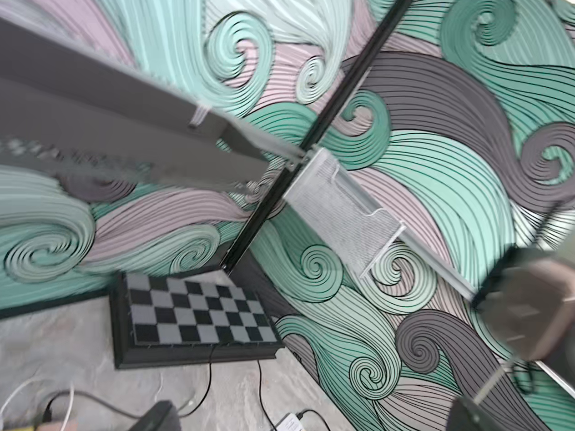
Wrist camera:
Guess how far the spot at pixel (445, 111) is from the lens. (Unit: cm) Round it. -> 69 centimetres.
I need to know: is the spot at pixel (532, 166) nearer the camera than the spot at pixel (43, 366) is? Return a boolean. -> False
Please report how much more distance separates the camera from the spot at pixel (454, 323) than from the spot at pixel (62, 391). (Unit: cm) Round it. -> 23 centimetres.
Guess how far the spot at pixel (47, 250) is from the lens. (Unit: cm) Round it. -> 51 centimetres.
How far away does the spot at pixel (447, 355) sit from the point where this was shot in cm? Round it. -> 68 centimetres.
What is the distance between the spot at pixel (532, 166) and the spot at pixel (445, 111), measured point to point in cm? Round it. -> 21 centimetres.
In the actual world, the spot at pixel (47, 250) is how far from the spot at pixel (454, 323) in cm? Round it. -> 81 centimetres.
